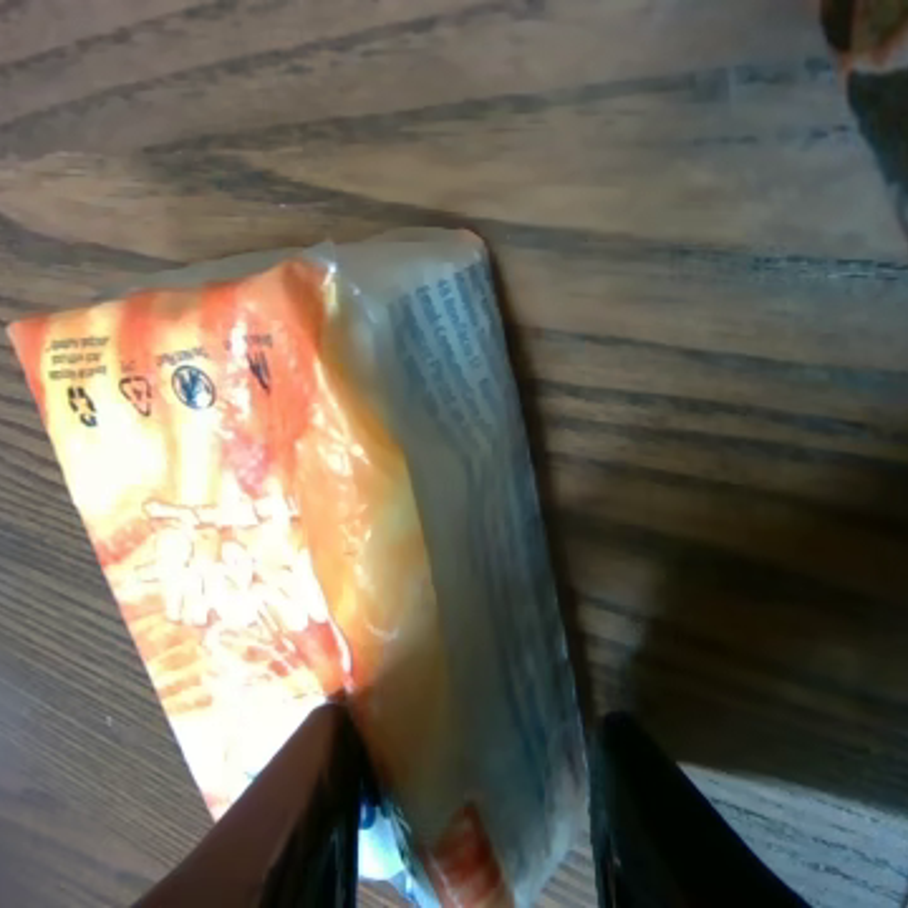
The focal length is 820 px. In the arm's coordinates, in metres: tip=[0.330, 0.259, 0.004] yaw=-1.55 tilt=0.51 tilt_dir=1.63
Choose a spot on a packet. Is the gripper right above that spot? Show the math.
Packet: at (278, 394)
Spot straight below the gripper: (495, 750)
Error right in the picture ≈ -0.016 m
Error up in the picture ≈ 0.045 m
Picture right, in the arm's axes = (cos(yaw), sin(yaw)) = (cos(-1.55), sin(-1.55)) = (0.021, -1.000)
Picture up, in the arm's axes = (-sin(yaw), cos(yaw)) = (1.000, 0.021)
Move = error right * picture right + error up * picture up = -0.016 * (0.021, -1.000) + 0.045 * (1.000, 0.021) = (0.045, 0.017) m
Goal = tip + move = (0.330, 0.259) + (0.045, 0.017) = (0.375, 0.276) m
Length of the move = sqrt(0.045^2 + 0.017^2) = 0.048 m
Lined up (within 0.02 m)? 0.048 >= 0.02, so no
